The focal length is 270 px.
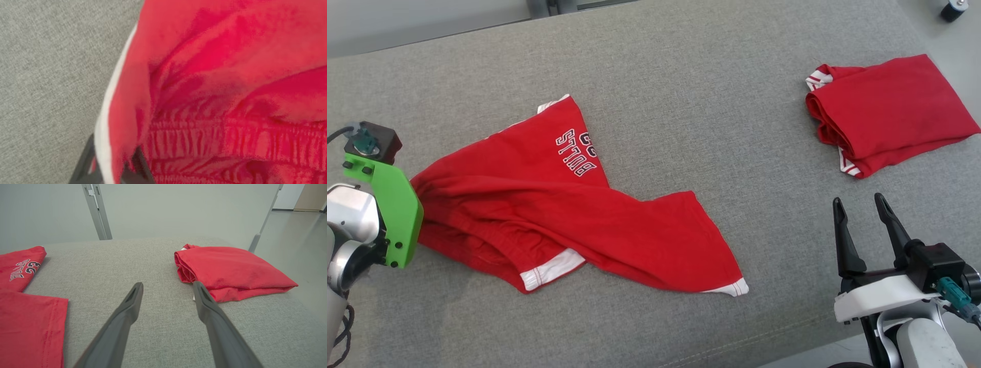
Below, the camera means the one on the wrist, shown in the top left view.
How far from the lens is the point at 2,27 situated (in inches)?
6.26

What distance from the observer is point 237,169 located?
0.151m

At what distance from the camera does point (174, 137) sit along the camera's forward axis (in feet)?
0.476

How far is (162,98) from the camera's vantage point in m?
0.146

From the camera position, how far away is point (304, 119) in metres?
0.150

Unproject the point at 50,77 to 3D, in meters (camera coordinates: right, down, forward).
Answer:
(-0.068, -0.010, 0.156)

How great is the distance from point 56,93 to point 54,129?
22 mm

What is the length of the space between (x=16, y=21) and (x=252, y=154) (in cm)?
15.6

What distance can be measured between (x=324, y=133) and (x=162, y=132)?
0.262 ft

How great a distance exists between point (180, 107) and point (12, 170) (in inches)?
4.43

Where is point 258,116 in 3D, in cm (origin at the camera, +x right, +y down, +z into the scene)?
(4.8, 1.3, 15.1)

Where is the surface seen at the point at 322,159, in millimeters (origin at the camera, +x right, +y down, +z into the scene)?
(77, 34, 147)

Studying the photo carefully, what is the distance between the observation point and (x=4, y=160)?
6.09 inches

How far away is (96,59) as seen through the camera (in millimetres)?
157

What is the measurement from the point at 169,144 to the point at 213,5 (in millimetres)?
75

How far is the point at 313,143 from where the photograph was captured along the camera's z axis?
0.489 ft

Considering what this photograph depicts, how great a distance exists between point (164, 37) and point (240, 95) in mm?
48

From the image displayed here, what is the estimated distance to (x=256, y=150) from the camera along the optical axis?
5.77 inches
